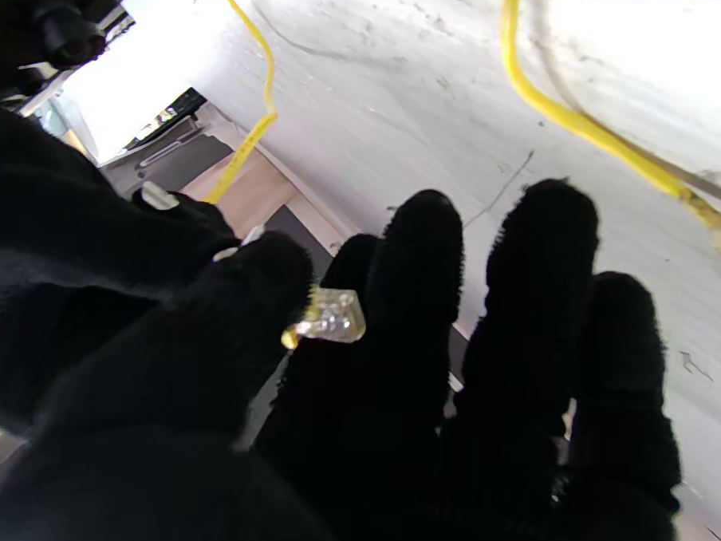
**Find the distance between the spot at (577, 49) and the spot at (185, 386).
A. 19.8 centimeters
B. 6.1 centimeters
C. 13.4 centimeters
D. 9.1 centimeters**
C. 13.4 centimeters

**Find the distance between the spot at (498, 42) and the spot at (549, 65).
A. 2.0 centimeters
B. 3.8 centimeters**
A. 2.0 centimeters

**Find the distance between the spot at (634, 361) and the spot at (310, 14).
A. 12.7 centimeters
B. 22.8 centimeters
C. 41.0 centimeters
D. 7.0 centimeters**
B. 22.8 centimeters

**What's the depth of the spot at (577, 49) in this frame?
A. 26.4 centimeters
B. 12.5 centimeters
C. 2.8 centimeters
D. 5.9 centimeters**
B. 12.5 centimeters

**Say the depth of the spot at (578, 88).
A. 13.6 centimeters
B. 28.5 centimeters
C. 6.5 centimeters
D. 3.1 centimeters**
A. 13.6 centimeters

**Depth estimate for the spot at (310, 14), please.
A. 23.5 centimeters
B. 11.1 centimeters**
A. 23.5 centimeters

